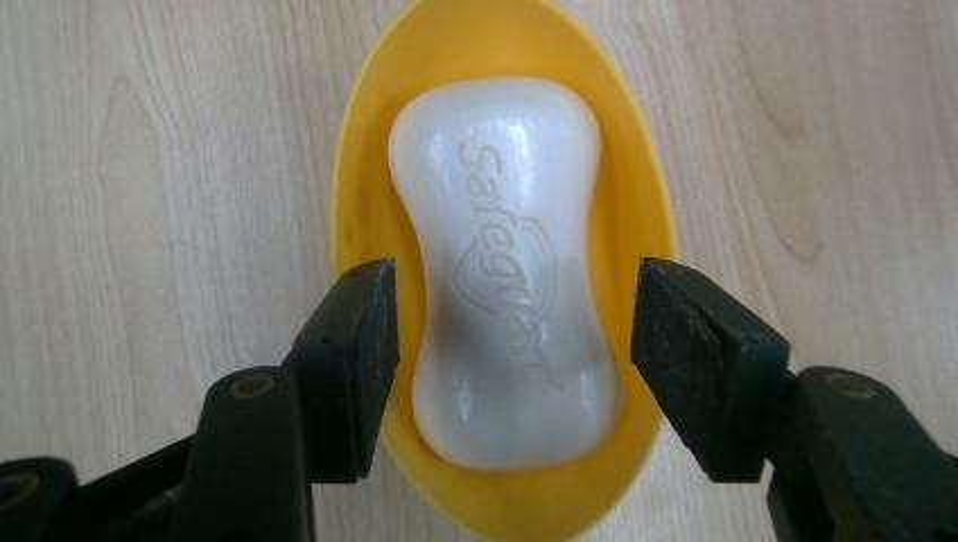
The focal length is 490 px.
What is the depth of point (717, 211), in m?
0.163
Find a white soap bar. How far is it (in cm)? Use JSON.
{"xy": [493, 138], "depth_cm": 9.5}
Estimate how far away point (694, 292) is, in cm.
8.3
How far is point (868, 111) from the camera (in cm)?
16.2
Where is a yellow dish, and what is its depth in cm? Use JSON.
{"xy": [453, 39], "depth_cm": 12.8}
